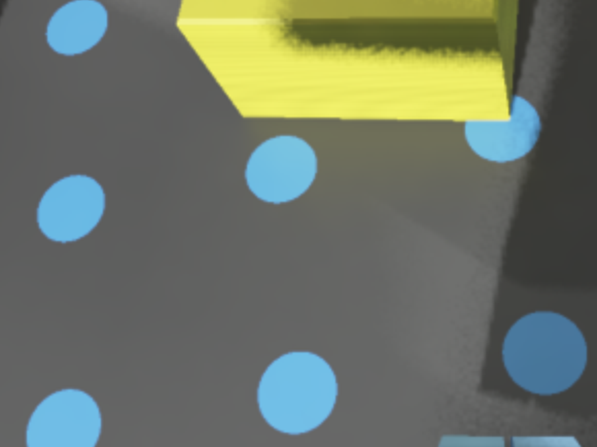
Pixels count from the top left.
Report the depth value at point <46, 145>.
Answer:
about 15.4 centimetres
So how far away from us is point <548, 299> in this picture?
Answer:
about 12.1 centimetres
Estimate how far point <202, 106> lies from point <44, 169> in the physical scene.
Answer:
about 2.8 centimetres
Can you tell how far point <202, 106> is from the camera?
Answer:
about 14.9 centimetres
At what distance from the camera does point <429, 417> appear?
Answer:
about 12.1 centimetres
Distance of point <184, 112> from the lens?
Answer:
about 14.9 centimetres
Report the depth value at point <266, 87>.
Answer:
about 13.4 centimetres
